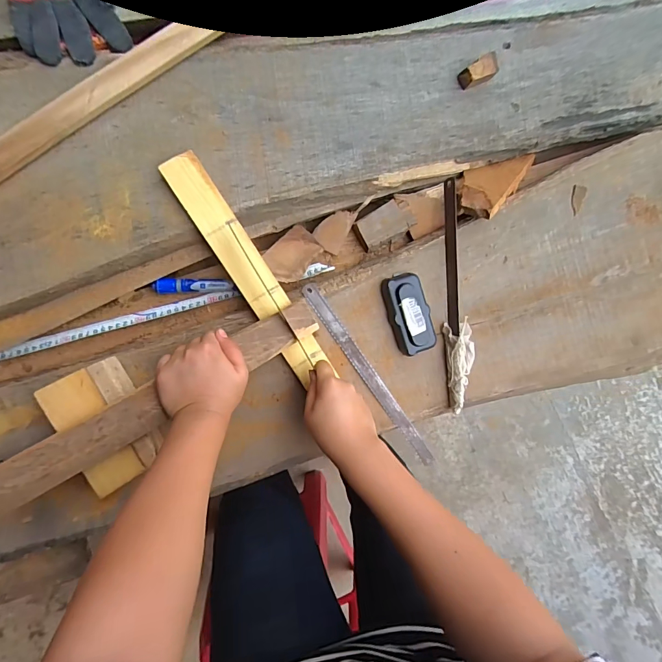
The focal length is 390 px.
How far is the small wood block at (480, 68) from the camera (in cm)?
50.6
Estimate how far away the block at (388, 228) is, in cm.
53.9
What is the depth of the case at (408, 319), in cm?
51.9
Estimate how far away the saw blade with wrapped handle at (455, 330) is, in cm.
52.6
